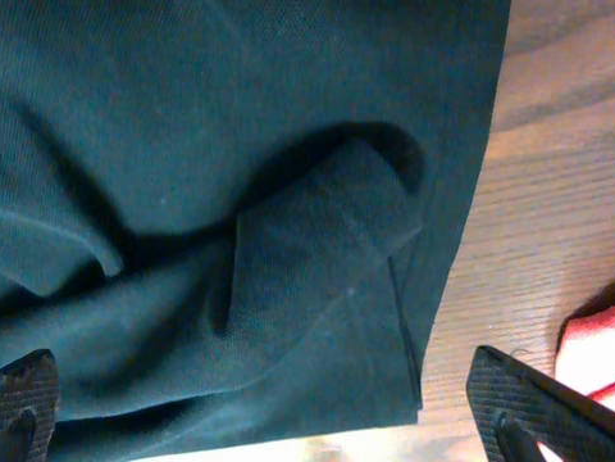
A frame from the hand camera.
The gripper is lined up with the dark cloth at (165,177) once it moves 32 millimeters left and 29 millimeters up.
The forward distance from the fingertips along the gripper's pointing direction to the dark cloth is 62 millimeters.
